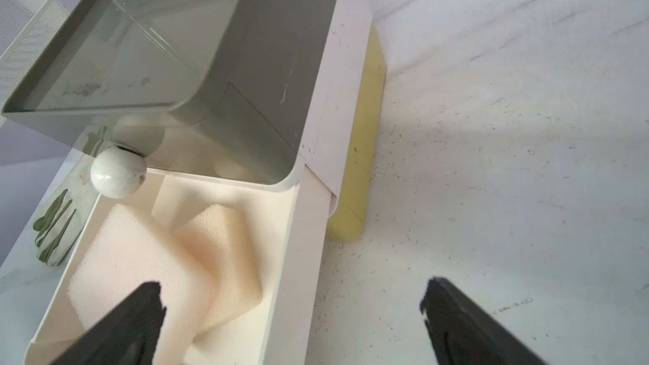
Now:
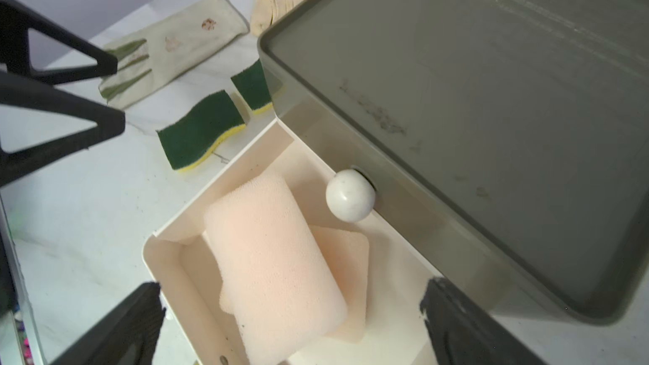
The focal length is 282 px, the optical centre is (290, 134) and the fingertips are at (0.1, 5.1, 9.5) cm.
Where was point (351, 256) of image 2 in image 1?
[209, 231]
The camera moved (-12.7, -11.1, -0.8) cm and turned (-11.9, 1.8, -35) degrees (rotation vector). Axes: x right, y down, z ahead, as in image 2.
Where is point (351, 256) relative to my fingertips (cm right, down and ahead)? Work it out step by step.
In image 1: (209, 231)
Lens distortion: small
Corrected for the turn = (209, 231) rotated by (11.9, -1.8, 35) degrees = (179, 109)
Shift in x = 179 − 351 = -172 px
Pixels from centre = 179 − 290 = -111 px
Depth = (focal length × move right − pixels from centre × move ahead) ÷ shift = (282 × (-12.7) − (-111) × (-0.8)) ÷ (-172) = (-3581.4 − 88.8) ÷ (-172) = -3670.2 ÷ (-172) = 21.3 cm
Right of the camera ≈ 4.6 cm
Down from the camera ≈ 8.6 cm
Offset = (right, down, depth) − fingertips = (4.6, 8.6, 21.3) − (0.1, 5.1, 9.5) = (4.5, 3.5, 11.8) cm
Is that point where the fingertips would close? no
